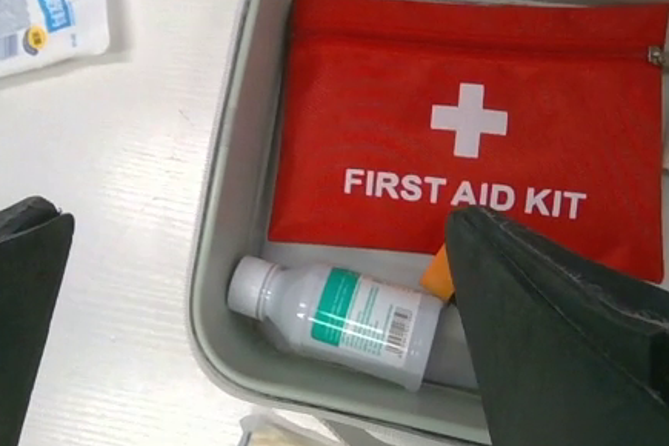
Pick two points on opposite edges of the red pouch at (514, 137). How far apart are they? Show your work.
Real span ≈ 18.4 cm
Edge pixels: (281, 128), (661, 143)
Span in the image = √((661 − 281)² + (143 − 128)²) = 380 px
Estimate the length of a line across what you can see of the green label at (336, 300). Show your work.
Real span ≈ 3.5 cm
Edge pixels: (322, 342), (346, 271)
Span in the image = √((346 − 322)² + (342 − 271)²) = 75 px
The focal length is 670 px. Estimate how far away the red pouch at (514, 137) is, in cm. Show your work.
Depth = focal length × real span ÷ span in the image = 670 × 18.4 ÷ 380 = 32.4 cm
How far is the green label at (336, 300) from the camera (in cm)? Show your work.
Depth = focal length × real span ÷ span in the image = 670 × 3.5 ÷ 75 = 31.3 cm
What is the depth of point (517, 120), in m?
0.321
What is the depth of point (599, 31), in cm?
32.4
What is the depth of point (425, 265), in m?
0.337
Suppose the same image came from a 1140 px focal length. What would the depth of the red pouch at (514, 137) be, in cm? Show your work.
Depth = focal length × real span ÷ span in the image = 1140 × 18.4 ÷ 380 = 55.2 cm
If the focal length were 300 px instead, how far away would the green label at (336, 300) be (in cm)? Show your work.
Depth = focal length × real span ÷ span in the image = 300 × 3.5 ÷ 75 = 14.0 cm
